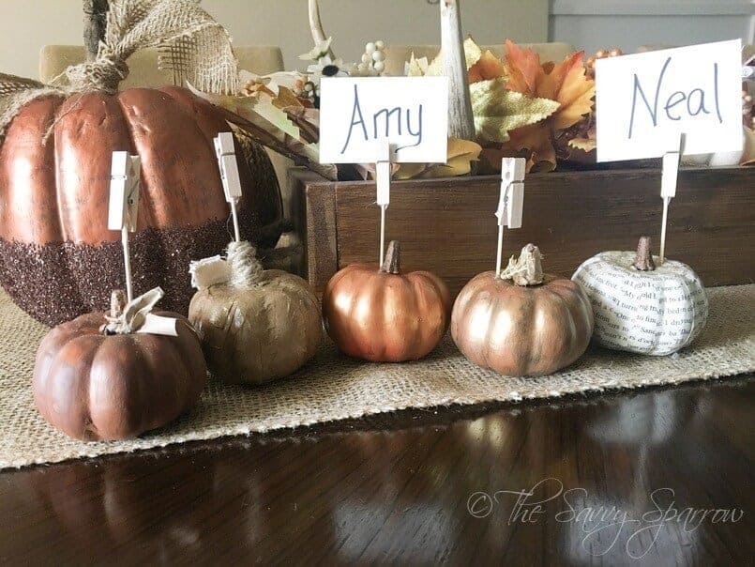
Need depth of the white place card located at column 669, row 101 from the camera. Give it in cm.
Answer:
53.2
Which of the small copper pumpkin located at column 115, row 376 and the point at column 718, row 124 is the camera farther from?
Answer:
point at column 718, row 124
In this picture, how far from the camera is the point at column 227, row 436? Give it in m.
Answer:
0.445
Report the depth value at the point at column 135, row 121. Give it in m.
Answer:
0.530
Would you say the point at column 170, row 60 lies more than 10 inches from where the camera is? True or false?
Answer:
True.
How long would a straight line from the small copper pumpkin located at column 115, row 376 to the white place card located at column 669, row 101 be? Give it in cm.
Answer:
34.4
